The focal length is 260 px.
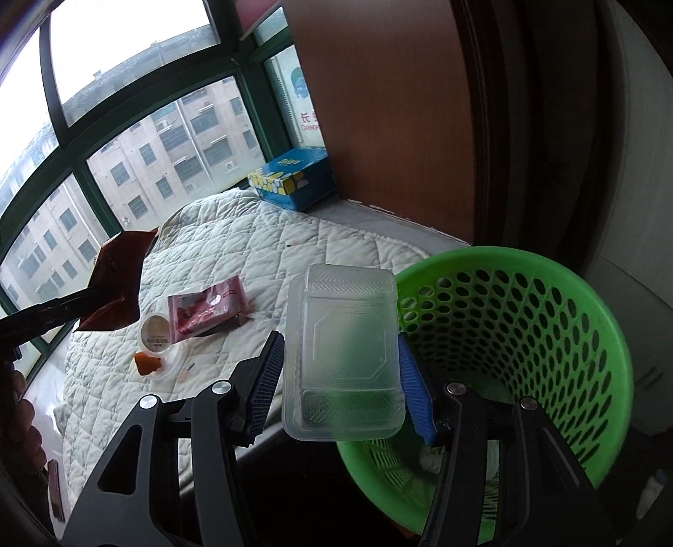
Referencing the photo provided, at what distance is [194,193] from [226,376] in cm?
70.8

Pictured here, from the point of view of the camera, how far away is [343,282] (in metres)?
0.115

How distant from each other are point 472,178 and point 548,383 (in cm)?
27.2

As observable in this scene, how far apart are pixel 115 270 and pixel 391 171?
369 millimetres

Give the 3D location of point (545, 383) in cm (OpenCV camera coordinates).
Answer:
(26.0, 14.0, 22.6)

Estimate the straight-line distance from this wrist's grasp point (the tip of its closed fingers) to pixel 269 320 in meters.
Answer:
0.215

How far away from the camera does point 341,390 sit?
0.097m

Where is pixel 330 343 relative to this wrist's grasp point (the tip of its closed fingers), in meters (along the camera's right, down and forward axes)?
(-0.005, -0.007, -0.025)

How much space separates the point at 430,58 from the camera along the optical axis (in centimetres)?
19.6

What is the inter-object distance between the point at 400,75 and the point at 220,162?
2.360 ft

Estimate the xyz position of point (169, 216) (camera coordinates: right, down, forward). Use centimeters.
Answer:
(-56.4, -18.5, 71.9)

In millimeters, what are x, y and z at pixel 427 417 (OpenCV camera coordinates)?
(27, 45, 68)

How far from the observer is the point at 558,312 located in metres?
0.203

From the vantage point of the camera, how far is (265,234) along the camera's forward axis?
1.616 feet

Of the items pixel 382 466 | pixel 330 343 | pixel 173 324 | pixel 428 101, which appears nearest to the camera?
pixel 330 343

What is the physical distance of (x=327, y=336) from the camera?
4.14 inches

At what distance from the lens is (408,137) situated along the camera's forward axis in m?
0.300

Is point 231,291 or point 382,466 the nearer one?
point 382,466

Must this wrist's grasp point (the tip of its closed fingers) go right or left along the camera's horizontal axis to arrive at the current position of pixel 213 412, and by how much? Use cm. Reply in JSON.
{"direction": "left", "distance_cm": 3.7}

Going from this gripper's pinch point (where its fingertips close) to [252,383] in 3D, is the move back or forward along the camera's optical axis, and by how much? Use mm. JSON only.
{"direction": "back", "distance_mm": 51}

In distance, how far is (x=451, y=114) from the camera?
230mm

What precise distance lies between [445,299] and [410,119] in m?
0.224

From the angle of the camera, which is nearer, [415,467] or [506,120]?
[506,120]

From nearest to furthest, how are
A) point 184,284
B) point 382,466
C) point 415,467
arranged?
point 382,466 < point 415,467 < point 184,284

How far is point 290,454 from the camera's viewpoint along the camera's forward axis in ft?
0.808

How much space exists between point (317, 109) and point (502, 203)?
1.117 ft
